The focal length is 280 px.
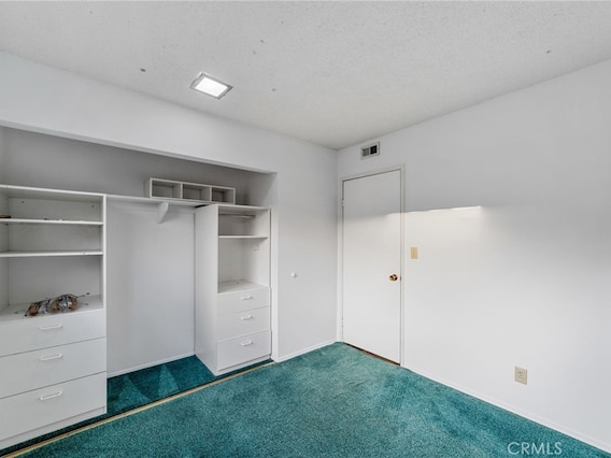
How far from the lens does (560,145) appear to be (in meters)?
2.08

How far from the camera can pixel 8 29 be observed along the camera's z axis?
1519 mm

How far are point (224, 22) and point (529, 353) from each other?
3.02 meters

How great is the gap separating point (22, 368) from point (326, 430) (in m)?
2.11

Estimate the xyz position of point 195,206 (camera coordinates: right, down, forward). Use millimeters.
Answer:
(-1247, -248, 3133)

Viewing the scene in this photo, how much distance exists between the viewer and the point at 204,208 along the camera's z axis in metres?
2.95

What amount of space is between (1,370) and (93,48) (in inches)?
83.5

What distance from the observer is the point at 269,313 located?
10.3 ft

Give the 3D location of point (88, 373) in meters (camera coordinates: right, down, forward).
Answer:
(-1.61, 1.07, 2.03)

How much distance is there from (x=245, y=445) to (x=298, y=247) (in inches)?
74.4

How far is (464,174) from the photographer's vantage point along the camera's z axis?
101 inches

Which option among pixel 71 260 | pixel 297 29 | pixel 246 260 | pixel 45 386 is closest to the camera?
pixel 297 29

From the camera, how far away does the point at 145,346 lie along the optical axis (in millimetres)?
2849

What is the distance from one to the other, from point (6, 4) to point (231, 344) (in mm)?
2821

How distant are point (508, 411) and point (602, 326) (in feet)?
3.07

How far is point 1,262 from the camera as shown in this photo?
201 centimetres

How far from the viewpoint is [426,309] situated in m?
2.81

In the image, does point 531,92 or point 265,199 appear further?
point 265,199

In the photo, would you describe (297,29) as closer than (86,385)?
Yes

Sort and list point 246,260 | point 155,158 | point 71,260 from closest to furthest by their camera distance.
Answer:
point 71,260, point 155,158, point 246,260

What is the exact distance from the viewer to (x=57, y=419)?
192cm

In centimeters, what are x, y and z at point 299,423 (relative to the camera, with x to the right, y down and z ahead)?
(-5, 145, 211)
